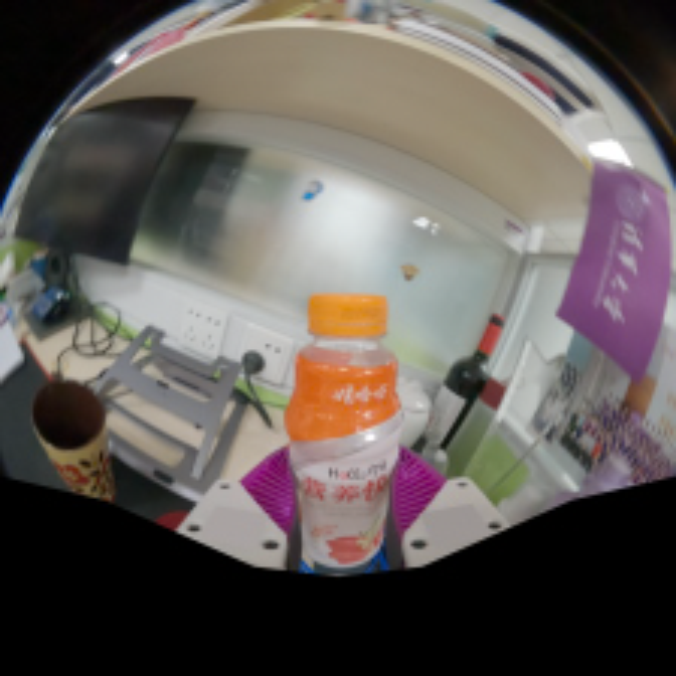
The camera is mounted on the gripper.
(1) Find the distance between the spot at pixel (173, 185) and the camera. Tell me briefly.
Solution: About 33.9 centimeters.
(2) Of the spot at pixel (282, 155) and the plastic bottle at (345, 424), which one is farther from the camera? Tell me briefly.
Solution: I think the spot at pixel (282, 155).
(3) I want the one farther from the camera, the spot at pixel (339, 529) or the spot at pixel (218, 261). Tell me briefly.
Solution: The spot at pixel (218, 261), it's more distant.
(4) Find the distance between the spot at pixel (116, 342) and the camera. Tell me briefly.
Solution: 36.8 centimeters from the camera.
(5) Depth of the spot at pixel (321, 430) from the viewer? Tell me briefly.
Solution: Maybe 9.5 centimeters.
